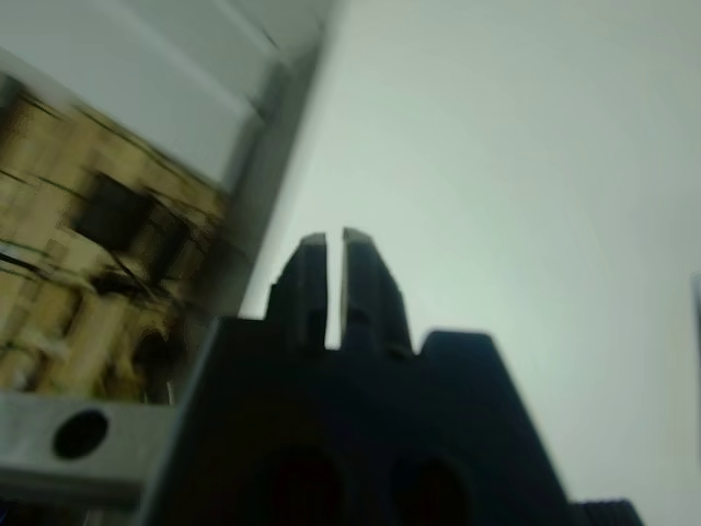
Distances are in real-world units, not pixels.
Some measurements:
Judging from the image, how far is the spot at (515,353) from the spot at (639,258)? 10.8 cm
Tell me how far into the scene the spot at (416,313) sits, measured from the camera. 31.9 cm
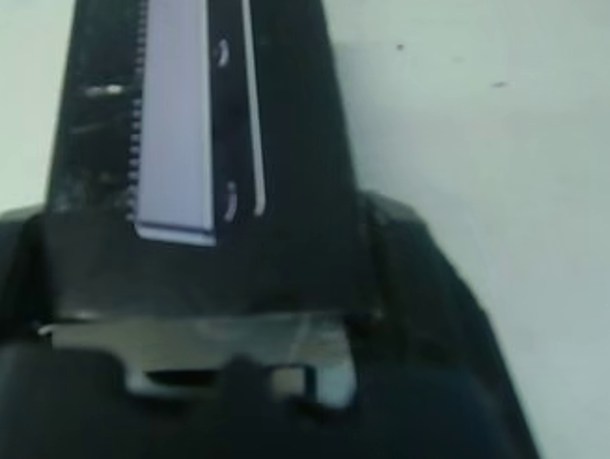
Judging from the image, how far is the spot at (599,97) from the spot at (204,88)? 14.2 cm
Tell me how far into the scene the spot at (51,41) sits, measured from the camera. 18.5 cm
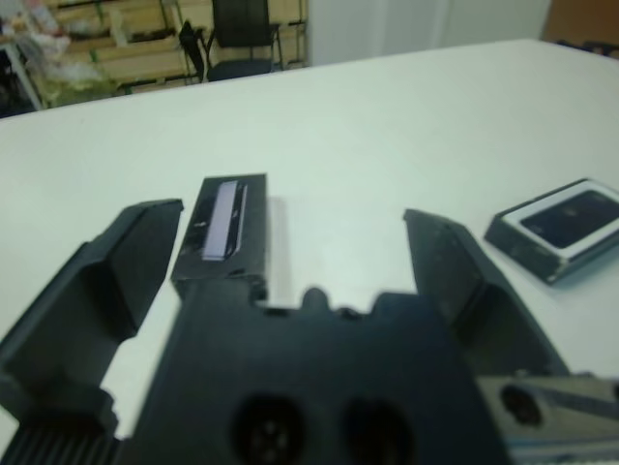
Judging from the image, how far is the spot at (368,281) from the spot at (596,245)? 14.2 cm
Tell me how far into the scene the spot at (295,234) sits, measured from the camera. 23.3 cm
